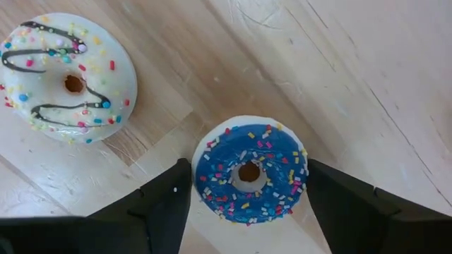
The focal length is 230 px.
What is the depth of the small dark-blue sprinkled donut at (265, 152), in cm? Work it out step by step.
Real size ≈ 4.2 cm
Edges: (192, 172), (307, 167)
Size in the image = √((307 - 192)² + (172 - 167)²) = 115 px
Depth = focal length · real size / size in the image = 230 · 4.2 / 115 = 8.4 cm
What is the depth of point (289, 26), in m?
0.089
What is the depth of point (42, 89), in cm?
8.2
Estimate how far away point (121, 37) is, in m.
0.092
